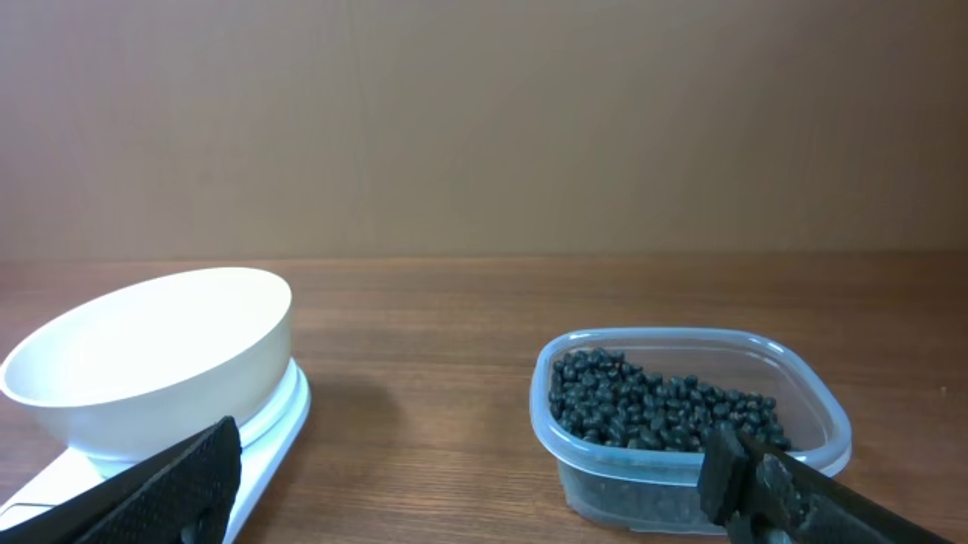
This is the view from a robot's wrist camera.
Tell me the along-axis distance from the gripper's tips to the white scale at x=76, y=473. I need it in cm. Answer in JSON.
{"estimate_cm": 15.9}
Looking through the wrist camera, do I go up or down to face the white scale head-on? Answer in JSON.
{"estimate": "down"}
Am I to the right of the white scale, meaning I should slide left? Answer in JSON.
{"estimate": true}
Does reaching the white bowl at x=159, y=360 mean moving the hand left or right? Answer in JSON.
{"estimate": "left"}
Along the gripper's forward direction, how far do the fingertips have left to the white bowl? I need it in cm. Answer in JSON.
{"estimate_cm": 24.4}
